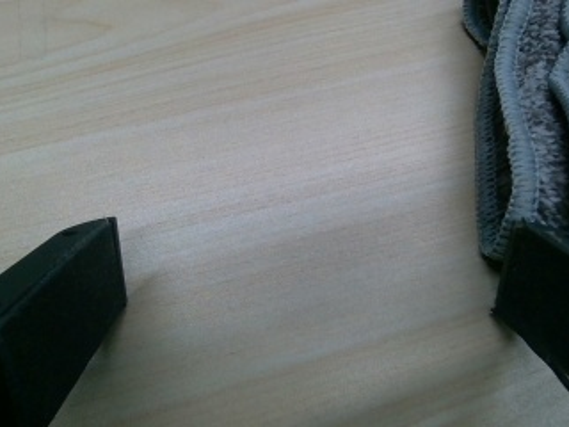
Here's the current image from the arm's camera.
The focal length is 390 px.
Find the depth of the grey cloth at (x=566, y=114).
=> About 99 mm.
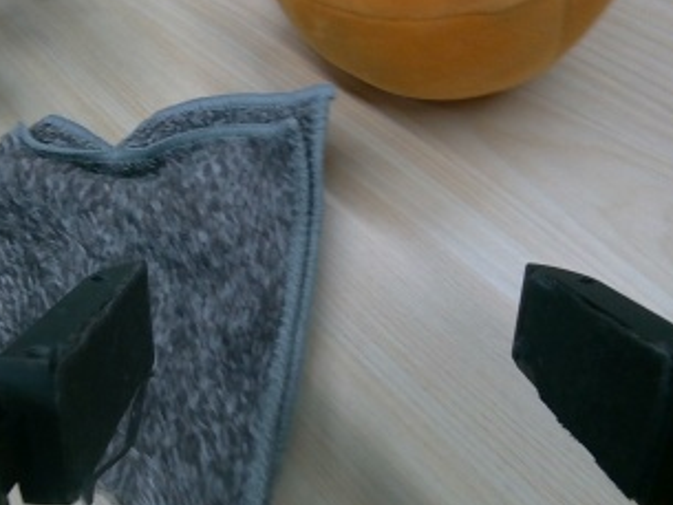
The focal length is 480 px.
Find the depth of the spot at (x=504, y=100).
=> About 213 mm.
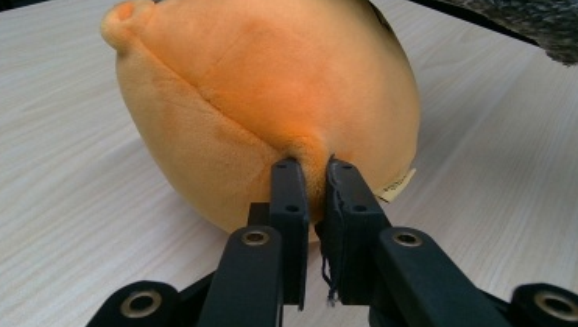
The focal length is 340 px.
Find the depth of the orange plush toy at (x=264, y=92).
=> About 98 mm.
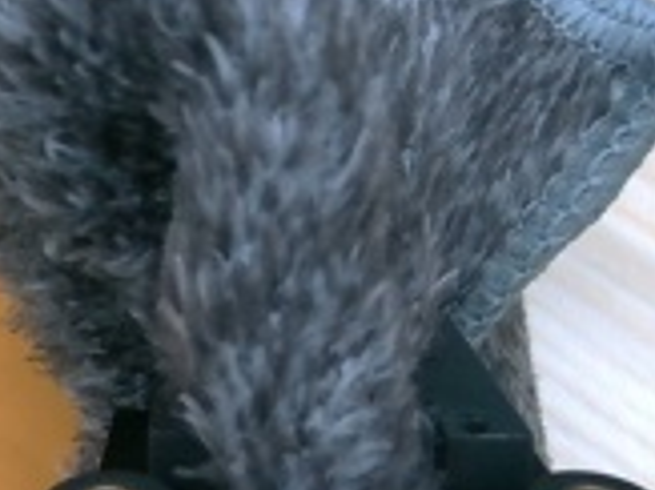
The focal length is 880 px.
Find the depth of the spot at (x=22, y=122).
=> About 80 mm.
